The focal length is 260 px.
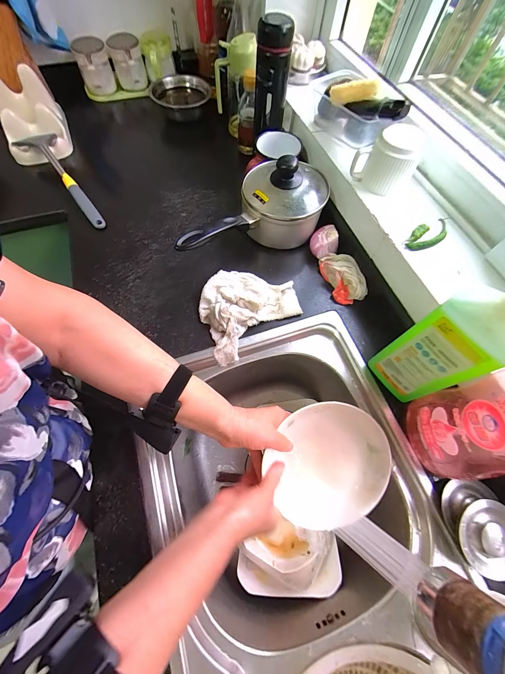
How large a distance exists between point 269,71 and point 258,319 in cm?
48.0

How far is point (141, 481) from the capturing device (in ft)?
1.18

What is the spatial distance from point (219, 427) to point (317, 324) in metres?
0.26

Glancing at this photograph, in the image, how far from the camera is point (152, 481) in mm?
364

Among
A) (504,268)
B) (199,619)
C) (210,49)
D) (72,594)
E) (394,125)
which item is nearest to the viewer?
(72,594)

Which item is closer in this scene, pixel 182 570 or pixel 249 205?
pixel 182 570

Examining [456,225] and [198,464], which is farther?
[198,464]

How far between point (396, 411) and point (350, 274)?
0.805 feet

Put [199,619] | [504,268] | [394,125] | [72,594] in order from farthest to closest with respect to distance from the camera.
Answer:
[394,125]
[504,268]
[199,619]
[72,594]

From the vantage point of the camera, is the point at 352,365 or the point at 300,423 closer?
the point at 300,423

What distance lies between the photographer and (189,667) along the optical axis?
0.29 meters

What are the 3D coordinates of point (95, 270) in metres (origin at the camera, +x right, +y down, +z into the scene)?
(-0.309, -0.130, 0.517)

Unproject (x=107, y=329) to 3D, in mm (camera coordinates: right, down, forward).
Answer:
(-161, -9, 290)

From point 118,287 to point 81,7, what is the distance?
0.78m

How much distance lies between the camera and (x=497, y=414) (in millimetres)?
263

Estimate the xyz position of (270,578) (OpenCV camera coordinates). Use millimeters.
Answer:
(27, 377, 411)

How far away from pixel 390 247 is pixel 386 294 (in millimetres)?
85

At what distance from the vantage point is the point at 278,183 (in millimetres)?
481

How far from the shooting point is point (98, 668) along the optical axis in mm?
197

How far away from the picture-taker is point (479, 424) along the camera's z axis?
28.0 centimetres

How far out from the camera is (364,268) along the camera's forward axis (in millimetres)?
496

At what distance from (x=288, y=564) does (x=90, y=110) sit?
1.26 meters

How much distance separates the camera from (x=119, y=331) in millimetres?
298
